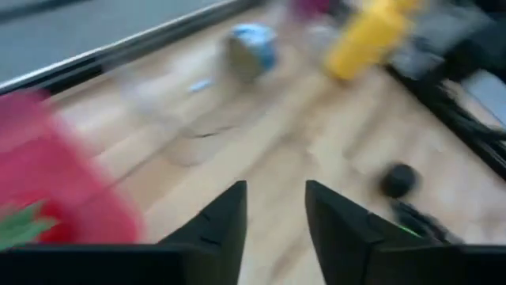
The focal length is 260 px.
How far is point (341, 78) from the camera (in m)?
0.500
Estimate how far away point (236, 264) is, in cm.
7.8
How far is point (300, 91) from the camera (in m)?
0.455
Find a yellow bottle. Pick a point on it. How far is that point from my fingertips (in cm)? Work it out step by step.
Where the fingertips would meet: at (278, 189), depth: about 11.0 cm
Yellow bottle: at (375, 31), depth: about 40.6 cm
Ahead = object depth - fingertip depth = 40.6 - 11.0 = 29.6 cm
Right of the fingertips: about 18.2 cm
Down from the fingertips: about -20.0 cm
Total distance = sqrt(ahead^2 + right^2 + down^2) = sqrt(29.6^2 + 18.2^2 + (-20.0)^2) = 40.1 cm
